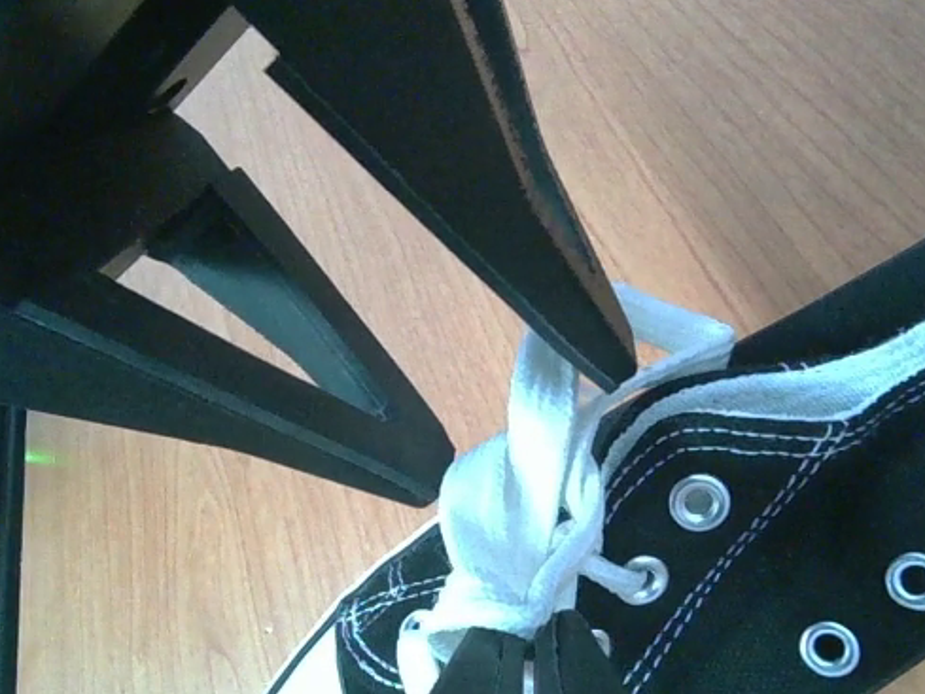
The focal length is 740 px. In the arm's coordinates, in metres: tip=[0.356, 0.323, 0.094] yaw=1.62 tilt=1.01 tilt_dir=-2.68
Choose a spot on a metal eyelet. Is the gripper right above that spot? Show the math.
Metal eyelet: at (916, 577)
Spot straight below the gripper: (660, 672)
Error right in the picture ≈ 0.043 m
Error up in the picture ≈ 0.013 m
Picture right, in the arm's axes = (cos(yaw), sin(yaw)) = (cos(1.62), sin(1.62)) = (-0.049, 0.999)
Picture up, in the arm's axes = (-sin(yaw), cos(yaw)) = (-0.999, -0.049)
Move = error right · picture right + error up · picture up = 0.043 · (-0.049, 0.999) + 0.013 · (-0.999, -0.049) = (-0.015, 0.042) m
Goal = tip + move = (0.356, 0.323) + (-0.015, 0.042) = (0.341, 0.365) m
Distance to move = √((-0.015)² + 0.042²) = 0.045 m
Lined up (within 0.02 m)? 0.045 ≥ 0.02, so no
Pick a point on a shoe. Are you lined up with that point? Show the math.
Shoe: at (844, 486)
Spot straight below the gripper: (660, 672)
Error right in the picture ≈ 0.035 m
Error up in the picture ≈ 0.027 m
Picture right, in the arm's axes = (cos(yaw), sin(yaw)) = (cos(1.62), sin(1.62)) = (-0.049, 0.999)
Picture up, in the arm's axes = (-sin(yaw), cos(yaw)) = (-0.999, -0.049)
Move = error right · picture right + error up · picture up = 0.035 · (-0.049, 0.999) + 0.027 · (-0.999, -0.049) = (-0.029, 0.034) m
Goal = tip + move = (0.356, 0.323) + (-0.029, 0.034) = (0.327, 0.357) m
Distance to move = √((-0.029)² + 0.034²) = 0.045 m
Lined up (within 0.02 m)? 0.045 ≥ 0.02, so no
